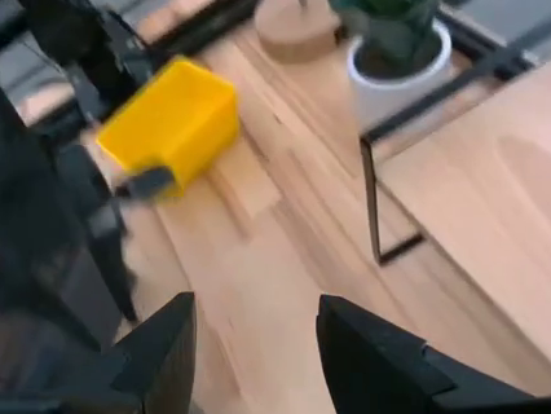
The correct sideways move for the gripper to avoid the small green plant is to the left.
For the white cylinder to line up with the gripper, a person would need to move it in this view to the left.
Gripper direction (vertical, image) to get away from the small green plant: down.
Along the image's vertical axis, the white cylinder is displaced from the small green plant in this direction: down.
